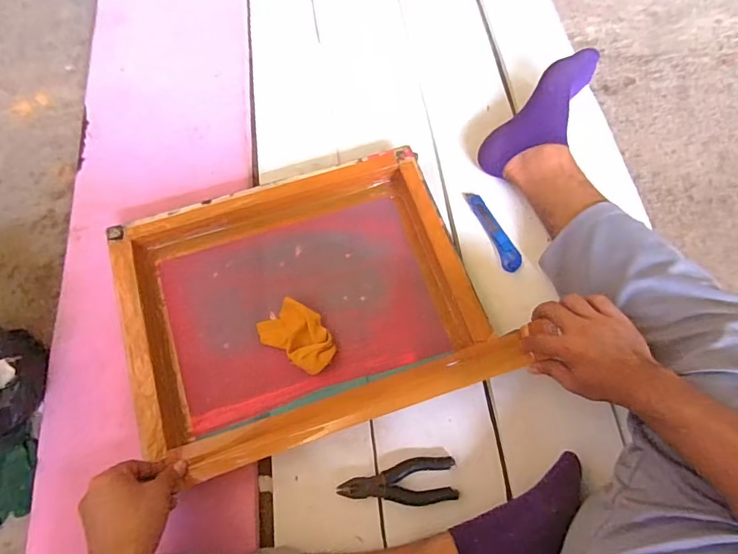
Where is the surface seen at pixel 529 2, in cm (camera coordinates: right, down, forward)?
(30.1, -51.3, 85.9)

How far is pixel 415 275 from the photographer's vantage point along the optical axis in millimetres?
674

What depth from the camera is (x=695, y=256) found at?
2.293 feet

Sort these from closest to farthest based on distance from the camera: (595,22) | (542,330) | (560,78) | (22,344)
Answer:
(542,330) → (22,344) → (560,78) → (595,22)

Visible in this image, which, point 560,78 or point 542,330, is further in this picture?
point 560,78

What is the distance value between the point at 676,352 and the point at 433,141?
45.8 cm

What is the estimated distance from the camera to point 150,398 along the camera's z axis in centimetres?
57.7

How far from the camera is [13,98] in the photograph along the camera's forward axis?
802mm

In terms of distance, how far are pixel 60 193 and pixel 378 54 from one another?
0.58 m

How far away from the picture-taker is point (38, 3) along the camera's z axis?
2.847 ft

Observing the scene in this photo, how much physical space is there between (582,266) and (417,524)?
0.39 meters

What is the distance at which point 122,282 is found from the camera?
0.63 meters

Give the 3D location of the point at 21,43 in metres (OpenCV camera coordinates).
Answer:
(-0.628, -0.422, 0.842)

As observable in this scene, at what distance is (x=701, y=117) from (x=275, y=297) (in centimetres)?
78.0

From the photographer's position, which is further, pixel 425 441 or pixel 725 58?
pixel 725 58

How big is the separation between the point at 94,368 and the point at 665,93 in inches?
39.96

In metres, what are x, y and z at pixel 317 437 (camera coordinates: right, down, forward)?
(-0.067, 0.209, 0.602)

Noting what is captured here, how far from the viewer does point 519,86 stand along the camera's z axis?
79.1 cm

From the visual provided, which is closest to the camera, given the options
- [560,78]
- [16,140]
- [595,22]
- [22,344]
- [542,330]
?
[542,330]

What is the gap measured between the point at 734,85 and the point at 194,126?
0.94 metres

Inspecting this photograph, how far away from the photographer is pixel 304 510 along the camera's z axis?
1.872 feet

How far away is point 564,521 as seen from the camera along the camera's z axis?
50.3 centimetres

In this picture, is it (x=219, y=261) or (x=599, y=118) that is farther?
(x=599, y=118)
